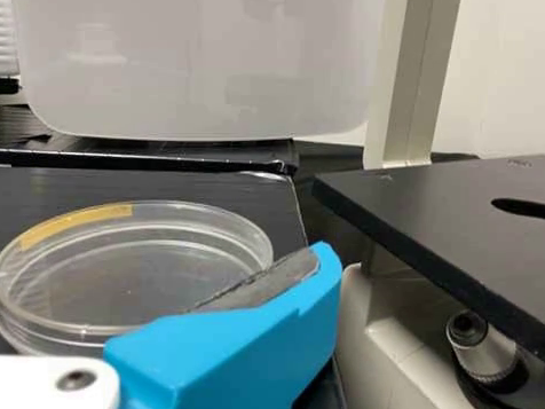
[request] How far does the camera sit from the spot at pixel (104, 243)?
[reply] 8.7 inches.
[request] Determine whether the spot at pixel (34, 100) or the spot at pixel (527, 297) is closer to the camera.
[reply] The spot at pixel (527, 297).
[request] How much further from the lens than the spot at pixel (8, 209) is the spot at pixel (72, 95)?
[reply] 4.0 inches.
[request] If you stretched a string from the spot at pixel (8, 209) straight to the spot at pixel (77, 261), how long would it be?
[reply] 3.3 inches.
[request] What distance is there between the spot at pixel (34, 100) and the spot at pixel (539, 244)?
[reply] 13.1 inches.
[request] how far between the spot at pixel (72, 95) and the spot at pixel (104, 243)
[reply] 7.4 inches.
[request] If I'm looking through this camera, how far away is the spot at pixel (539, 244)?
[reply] 7.9 inches.
